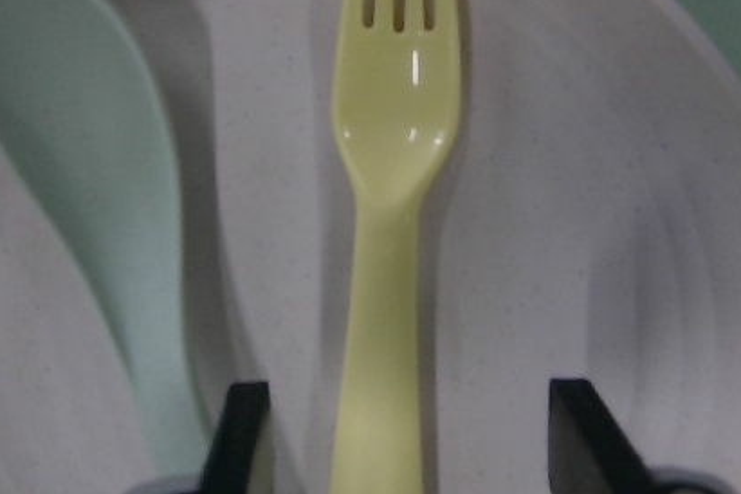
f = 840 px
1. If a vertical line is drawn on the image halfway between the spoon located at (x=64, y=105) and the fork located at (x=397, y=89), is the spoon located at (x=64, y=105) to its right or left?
left
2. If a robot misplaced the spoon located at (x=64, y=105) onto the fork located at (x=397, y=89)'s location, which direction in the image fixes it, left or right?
left
